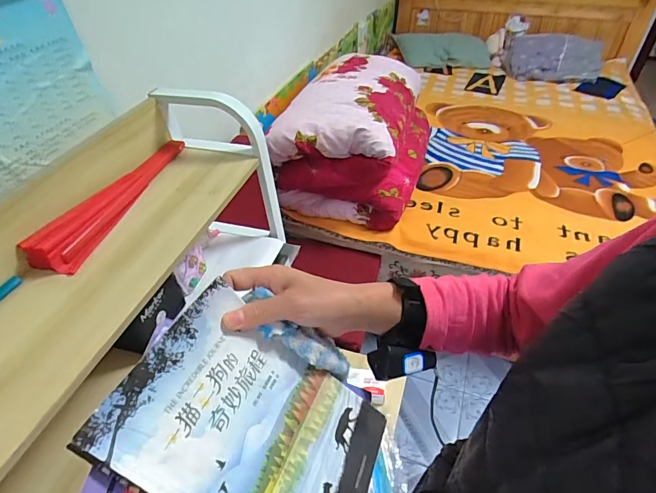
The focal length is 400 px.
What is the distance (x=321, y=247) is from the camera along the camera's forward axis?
1466 mm

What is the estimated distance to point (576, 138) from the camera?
1836mm

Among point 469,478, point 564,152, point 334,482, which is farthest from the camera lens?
point 564,152

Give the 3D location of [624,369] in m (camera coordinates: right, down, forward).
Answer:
(0.155, 0.064, 0.207)

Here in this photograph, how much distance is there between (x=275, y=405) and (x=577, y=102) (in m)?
2.459

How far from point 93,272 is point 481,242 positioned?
1180mm

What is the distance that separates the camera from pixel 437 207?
1479 millimetres

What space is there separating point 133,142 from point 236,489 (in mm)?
627

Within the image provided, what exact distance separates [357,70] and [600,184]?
106.2 centimetres

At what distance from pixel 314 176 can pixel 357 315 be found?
102.8cm

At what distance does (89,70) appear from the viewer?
2.481 ft

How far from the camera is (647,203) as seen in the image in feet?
4.768

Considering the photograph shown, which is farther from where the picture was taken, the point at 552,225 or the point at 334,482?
the point at 552,225

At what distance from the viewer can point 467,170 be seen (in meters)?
1.702

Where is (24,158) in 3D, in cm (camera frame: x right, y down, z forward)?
(-52.0, -15.1, 68.6)

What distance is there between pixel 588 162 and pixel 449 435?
1.263 metres

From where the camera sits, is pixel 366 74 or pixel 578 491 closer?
pixel 578 491

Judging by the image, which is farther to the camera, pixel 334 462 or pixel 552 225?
pixel 552 225

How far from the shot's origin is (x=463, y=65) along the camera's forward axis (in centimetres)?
256.7

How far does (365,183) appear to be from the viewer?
1.361m

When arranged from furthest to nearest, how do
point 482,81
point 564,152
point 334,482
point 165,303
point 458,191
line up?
1. point 482,81
2. point 564,152
3. point 458,191
4. point 165,303
5. point 334,482

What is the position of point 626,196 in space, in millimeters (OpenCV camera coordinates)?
(1134, -190, 1500)

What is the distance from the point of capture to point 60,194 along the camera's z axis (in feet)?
2.086
